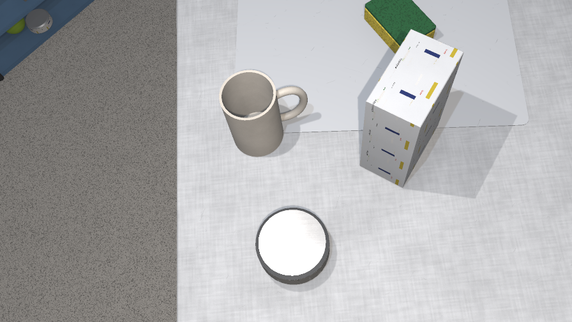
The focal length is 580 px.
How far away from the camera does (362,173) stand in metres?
0.725

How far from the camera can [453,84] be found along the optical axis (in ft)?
2.502

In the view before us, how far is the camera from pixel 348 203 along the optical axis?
71.1 centimetres

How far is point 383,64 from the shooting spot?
2.570ft

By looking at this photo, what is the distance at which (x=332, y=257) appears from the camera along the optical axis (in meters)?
0.687

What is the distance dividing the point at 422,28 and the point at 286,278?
1.216ft

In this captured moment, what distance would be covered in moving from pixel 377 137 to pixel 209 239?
241 mm

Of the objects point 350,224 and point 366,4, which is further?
point 366,4

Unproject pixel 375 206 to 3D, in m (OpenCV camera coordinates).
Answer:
(0.109, 0.055, 0.707)

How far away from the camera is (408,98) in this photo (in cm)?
57.2

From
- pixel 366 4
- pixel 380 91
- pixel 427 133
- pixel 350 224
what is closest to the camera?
pixel 380 91

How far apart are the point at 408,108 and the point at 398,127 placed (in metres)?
0.025

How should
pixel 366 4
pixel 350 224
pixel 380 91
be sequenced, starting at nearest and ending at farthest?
pixel 380 91 → pixel 350 224 → pixel 366 4

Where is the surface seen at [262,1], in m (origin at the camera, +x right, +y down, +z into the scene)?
(-0.034, -0.230, 0.840)

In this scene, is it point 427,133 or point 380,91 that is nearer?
point 380,91

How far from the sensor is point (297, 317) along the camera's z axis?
2.175 ft

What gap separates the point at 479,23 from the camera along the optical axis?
79.6 cm

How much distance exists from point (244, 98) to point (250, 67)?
0.087 meters

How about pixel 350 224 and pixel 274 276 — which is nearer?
pixel 274 276

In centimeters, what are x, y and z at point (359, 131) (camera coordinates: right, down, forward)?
(9.5, -3.7, 74.8)

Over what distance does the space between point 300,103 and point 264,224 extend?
0.510ft

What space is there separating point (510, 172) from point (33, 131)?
1.601 m

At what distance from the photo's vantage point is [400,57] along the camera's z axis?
59.1 cm
